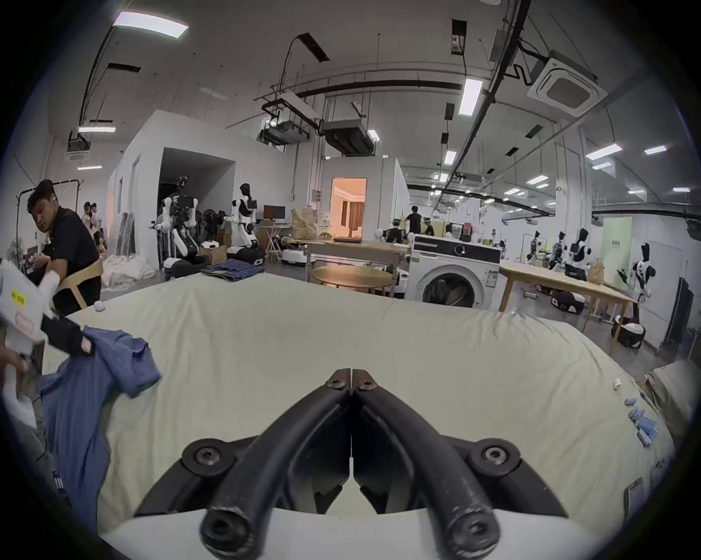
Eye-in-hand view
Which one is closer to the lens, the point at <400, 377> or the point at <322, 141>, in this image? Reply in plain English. That would be the point at <400, 377>.
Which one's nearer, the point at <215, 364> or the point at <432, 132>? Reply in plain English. The point at <215, 364> is closest.
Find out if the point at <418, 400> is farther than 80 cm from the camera No.
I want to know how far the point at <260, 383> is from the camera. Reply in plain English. Close to 33.0 cm.
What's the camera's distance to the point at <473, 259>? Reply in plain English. Maybe 112.2 cm.
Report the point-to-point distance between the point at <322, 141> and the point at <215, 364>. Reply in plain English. Just about 714.3 cm.
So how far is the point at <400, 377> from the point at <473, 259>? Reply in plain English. They're about 103.0 cm apart.
